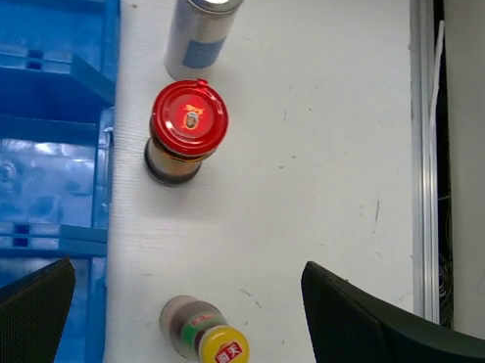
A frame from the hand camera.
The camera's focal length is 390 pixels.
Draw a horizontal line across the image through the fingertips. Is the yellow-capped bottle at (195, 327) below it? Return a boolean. True.
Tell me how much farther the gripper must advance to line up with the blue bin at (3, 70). 22.7 centimetres from the fingertips.
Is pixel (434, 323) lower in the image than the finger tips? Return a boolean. True.
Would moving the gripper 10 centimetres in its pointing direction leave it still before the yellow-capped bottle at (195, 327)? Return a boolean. false
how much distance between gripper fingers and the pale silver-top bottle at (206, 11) About 27.7 centimetres.
